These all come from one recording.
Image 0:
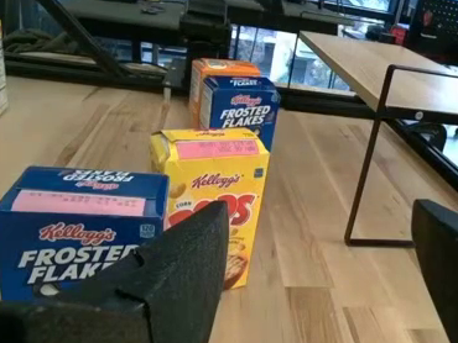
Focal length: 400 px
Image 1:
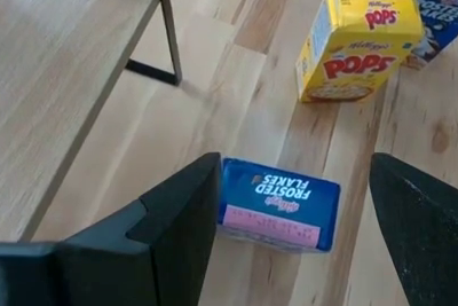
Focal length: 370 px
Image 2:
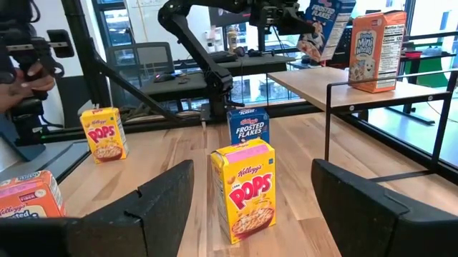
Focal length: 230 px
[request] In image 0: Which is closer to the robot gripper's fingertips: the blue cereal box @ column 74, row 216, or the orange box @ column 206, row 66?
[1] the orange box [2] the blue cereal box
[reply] 2
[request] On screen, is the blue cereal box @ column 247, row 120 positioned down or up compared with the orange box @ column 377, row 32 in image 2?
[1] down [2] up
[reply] 1
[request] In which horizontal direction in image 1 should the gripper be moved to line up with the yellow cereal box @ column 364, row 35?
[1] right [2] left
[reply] 1
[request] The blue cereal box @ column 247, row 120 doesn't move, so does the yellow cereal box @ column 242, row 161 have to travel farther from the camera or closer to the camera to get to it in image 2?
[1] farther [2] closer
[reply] 1
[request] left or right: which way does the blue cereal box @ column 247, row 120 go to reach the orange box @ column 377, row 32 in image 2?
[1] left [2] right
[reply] 2
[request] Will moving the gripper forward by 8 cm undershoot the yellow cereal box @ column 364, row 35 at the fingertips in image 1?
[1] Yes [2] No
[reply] 1
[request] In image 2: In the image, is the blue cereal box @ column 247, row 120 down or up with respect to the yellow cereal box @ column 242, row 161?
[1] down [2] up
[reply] 2
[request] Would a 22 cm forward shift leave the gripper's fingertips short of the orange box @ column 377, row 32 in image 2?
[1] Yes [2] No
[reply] 1
